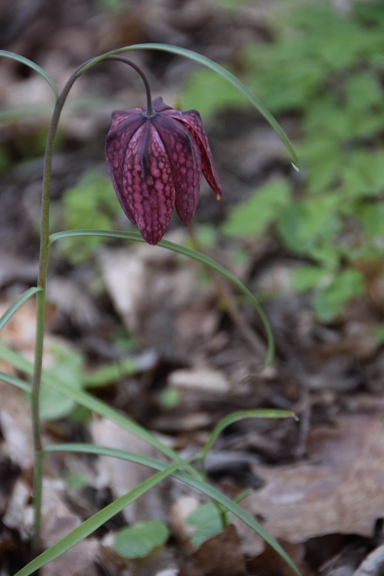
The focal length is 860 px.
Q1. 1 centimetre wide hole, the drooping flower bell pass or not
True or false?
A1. false

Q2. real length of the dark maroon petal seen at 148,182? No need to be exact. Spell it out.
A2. three centimetres

